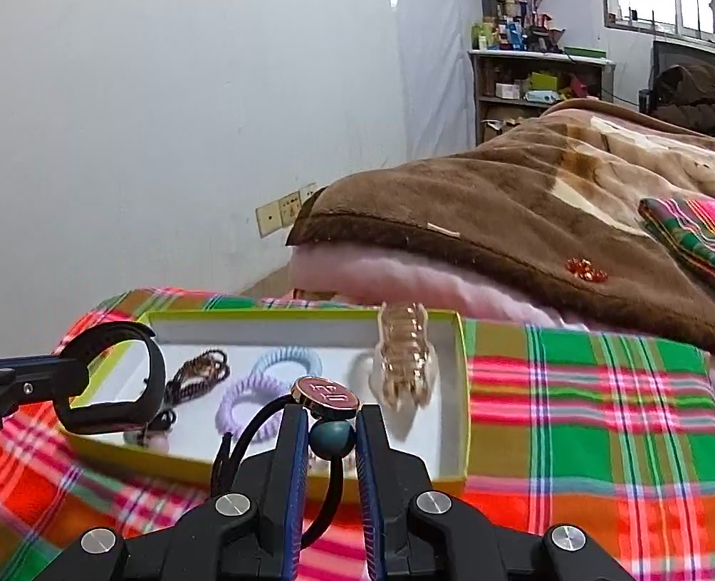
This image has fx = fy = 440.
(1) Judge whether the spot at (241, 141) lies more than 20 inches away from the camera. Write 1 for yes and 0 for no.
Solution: 1
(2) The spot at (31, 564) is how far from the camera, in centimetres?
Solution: About 18.1 centimetres from the camera.
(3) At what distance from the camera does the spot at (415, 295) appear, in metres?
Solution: Somewhere near 0.477 metres.
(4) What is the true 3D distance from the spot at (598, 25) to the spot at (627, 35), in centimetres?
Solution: 17.4 centimetres
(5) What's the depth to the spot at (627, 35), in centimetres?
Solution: 174.9 centimetres or so.
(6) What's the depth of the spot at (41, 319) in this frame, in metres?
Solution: 0.800 metres from the camera.
